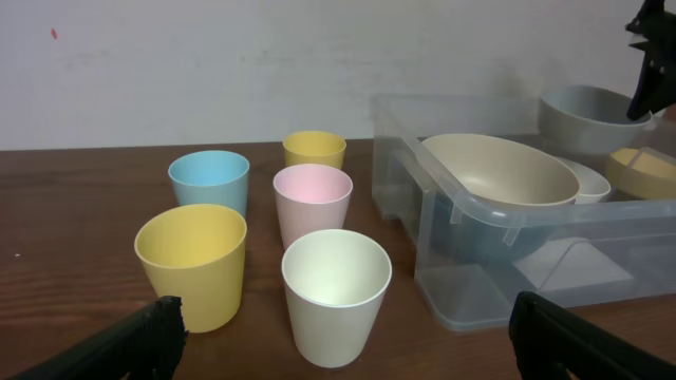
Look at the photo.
How far is the spot at (18, 114) from where the picture was taken? Reply in plain English.
=> It's about 50.2 cm away.
How far off is the spot at (314, 196) from whoever took this picture? Reply in plain English.
=> The depth is 37.9 cm.
I'm trying to tell which is farther from the camera, the spot at (401, 233) or the spot at (172, 171). Reply in plain English.
=> The spot at (401, 233) lies farther out.
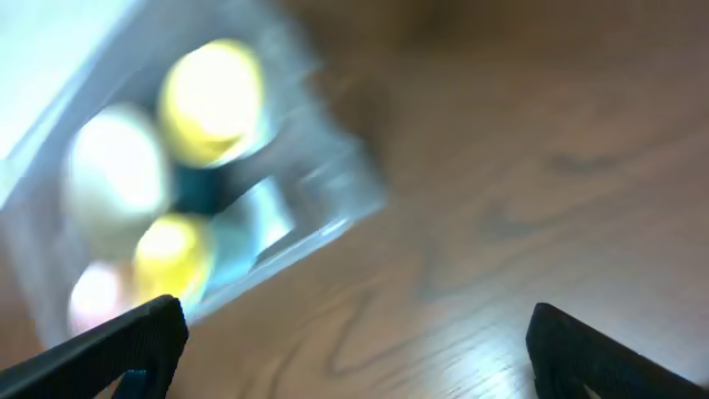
How far is the spot at (363, 371) from where the picture was taken? Reply in plain English.
=> It's about 37.7 cm away.
How far off is the spot at (117, 283) from whoever took this picture? Reply in plain English.
=> The depth is 35.4 cm.
I'm trying to tell which is farther from the camera, the spot at (27, 286) or the spot at (449, 112). Reply in plain English.
=> The spot at (27, 286) lies farther out.
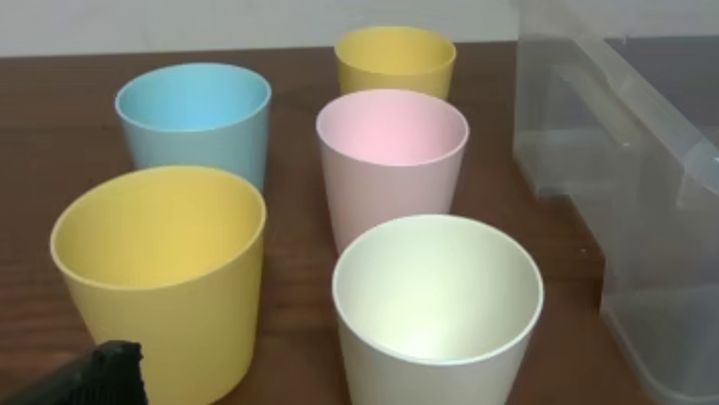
How far is the spot at (430, 235) from where the picture was taken? Reply in plain English.
=> It's about 27.6 cm away.
How far off is the spot at (225, 106) from whoever took this picture? Reply in plain English.
=> The depth is 39.1 cm.
I'm trying to tell which is farther from the camera, the spot at (272, 298) or the spot at (410, 333). Reply in plain English.
=> The spot at (272, 298) lies farther out.
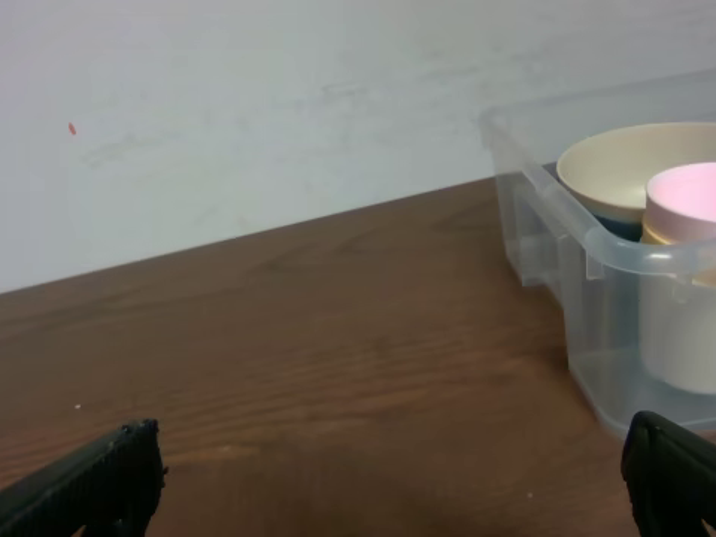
How far is the spot at (133, 163) from where the picture was taken? Reply in plain English.
=> It's about 55.5 cm away.
How far off is the spot at (8, 404) from whoever took this picture? Reply in plain English.
=> The depth is 41.5 cm.
I'm trying to tell which is farther from the camera, the spot at (193, 433) or the spot at (436, 245). Reply in plain English.
=> The spot at (436, 245) lies farther out.
